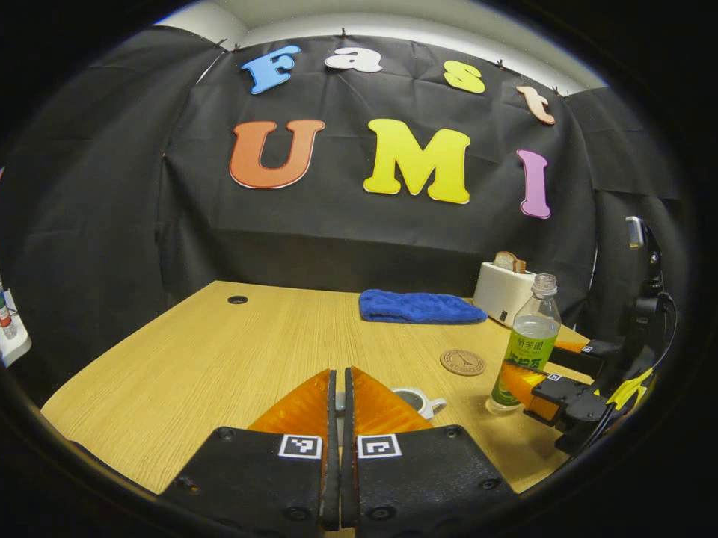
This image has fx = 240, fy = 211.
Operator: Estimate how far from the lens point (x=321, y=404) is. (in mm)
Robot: 100 millimeters
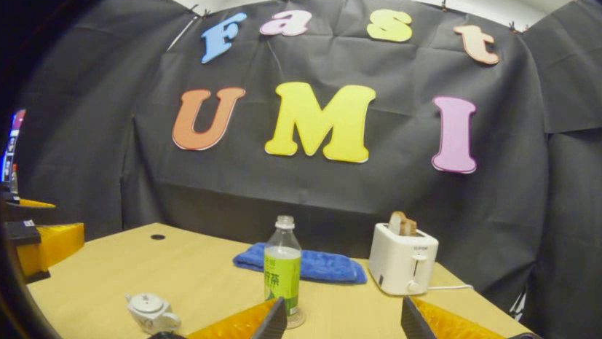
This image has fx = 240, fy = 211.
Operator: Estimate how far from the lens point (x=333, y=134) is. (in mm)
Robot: 782 millimeters
